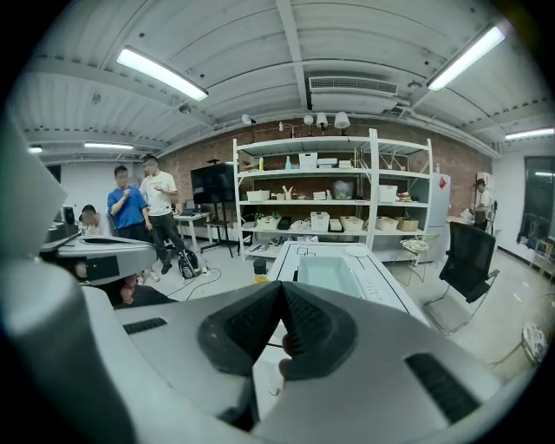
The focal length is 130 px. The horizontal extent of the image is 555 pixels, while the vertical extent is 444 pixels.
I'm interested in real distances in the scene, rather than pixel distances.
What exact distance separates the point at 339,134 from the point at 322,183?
3.087 feet

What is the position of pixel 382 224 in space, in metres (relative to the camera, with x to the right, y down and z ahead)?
(1.462, 0.078, 1.591)

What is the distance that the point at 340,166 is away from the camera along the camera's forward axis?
5.057ft

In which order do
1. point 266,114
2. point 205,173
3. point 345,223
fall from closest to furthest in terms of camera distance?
point 345,223 < point 266,114 < point 205,173

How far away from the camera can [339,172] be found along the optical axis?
1.57 m

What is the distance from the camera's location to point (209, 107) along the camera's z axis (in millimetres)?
1950

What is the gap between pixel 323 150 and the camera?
204.9 centimetres

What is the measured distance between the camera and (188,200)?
2.70 metres

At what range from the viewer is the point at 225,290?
1.51 m

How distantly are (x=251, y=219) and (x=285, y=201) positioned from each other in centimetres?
101.4

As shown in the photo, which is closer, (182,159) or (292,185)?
(292,185)

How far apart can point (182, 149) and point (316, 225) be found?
400.5cm

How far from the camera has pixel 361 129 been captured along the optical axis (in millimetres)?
1851

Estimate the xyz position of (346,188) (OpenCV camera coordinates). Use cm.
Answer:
(90.7, -41.5, 166.7)

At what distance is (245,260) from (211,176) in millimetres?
1768

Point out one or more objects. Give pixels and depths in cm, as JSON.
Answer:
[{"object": "pan", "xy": [329, 274], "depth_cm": 42.9}]

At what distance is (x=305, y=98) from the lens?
66.34 inches

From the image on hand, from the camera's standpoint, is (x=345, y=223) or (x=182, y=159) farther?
(x=182, y=159)
